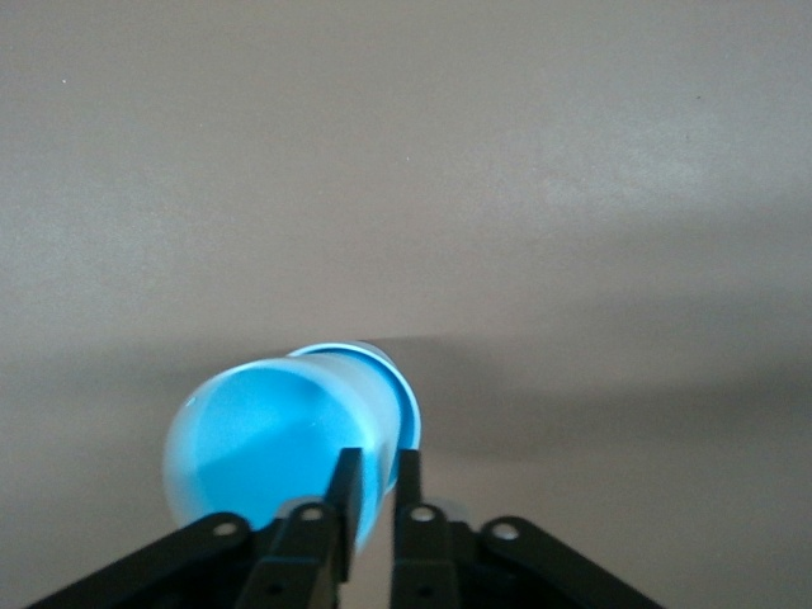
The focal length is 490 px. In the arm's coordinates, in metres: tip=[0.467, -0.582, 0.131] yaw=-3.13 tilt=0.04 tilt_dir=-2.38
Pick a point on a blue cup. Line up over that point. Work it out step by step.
Blue cup: at (258, 437)
Going straight down, the gripper lands at: (379, 492)
Gap right in the image ≈ -0.050 m
Gap up in the image ≈ 0.011 m
Image right, in the arm's axes = (cos(yaw), sin(yaw)) = (cos(-3.13), sin(-3.13)) = (-1.000, -0.012)
Image up, in the arm's axes = (-sin(yaw), cos(yaw)) = (0.012, -1.000)
Move = gap right × image right + gap up × image up = -0.050 × (-1.000, -0.012) + 0.011 × (0.012, -1.000) = (0.050, -0.010) m
Target = tip + move = (0.467, -0.582) + (0.050, -0.010) = (0.517, -0.592) m
Length of the move = √(0.050² + (-0.010)²) = 0.051 m
Lined up before moving (within 0.02 m)? 0.051 ≥ 0.02, so no
